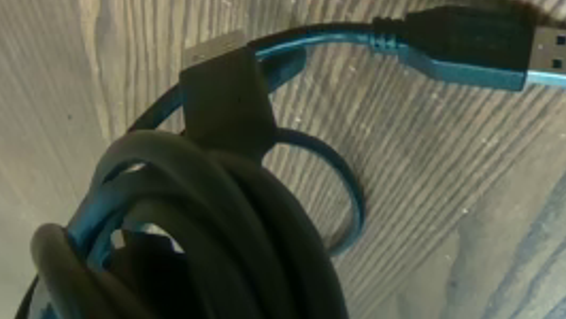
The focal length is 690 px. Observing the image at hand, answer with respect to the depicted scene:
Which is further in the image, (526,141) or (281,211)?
(526,141)

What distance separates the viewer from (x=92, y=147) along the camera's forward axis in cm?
37.9

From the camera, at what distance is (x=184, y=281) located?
92mm

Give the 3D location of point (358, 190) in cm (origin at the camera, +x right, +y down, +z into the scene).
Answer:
(2.8, 1.2, 25.3)

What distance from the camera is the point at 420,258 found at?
0.865 ft

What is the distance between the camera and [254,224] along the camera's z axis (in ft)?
0.299

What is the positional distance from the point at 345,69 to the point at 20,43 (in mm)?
188

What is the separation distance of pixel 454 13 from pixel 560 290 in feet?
0.371

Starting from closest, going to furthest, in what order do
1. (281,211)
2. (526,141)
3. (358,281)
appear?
(281,211), (526,141), (358,281)

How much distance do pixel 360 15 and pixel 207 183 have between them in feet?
0.355

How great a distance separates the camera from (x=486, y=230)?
0.226m

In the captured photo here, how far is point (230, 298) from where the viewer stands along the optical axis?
0.085 m

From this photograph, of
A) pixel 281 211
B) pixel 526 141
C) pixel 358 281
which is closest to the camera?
pixel 281 211

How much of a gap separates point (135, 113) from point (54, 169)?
0.514 feet

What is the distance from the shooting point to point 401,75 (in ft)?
0.648

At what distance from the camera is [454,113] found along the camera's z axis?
195 millimetres

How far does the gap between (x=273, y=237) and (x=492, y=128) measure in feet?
0.383

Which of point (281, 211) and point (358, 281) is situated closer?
point (281, 211)

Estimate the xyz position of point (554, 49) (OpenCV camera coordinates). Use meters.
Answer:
(0.060, -0.024, 0.155)

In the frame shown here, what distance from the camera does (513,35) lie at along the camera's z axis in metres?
0.157

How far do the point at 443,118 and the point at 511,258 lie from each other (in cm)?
6.2

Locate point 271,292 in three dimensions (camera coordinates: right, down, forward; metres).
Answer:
(-0.001, 0.017, 0.086)
